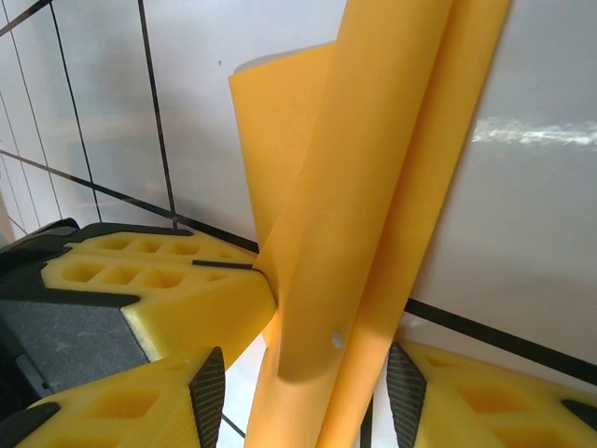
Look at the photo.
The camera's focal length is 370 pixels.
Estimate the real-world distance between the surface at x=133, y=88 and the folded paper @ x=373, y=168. 12.6 cm.
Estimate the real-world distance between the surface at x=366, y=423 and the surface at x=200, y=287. 6.4 cm.
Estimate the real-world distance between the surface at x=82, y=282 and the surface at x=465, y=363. 10.2 cm.
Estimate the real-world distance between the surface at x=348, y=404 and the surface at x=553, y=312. 5.7 cm.
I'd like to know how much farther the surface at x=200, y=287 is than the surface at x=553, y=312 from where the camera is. 3.3 cm.
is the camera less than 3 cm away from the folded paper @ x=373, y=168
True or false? False.
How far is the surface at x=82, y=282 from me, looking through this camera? 10.5 cm.
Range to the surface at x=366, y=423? 10.9 cm.
